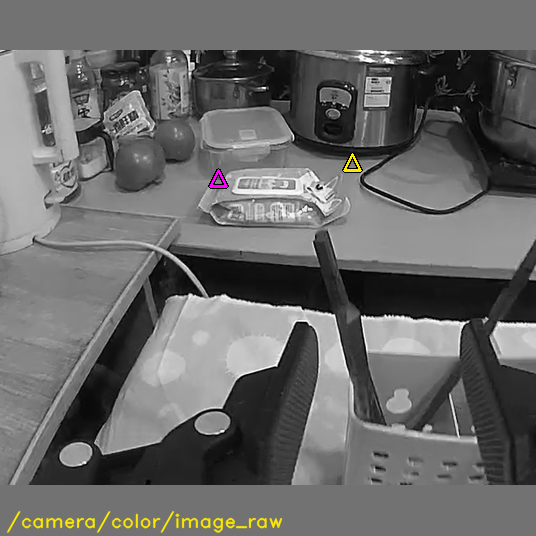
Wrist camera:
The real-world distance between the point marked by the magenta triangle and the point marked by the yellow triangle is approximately 26.0cm.
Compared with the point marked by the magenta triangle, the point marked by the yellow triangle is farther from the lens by 12.3cm.
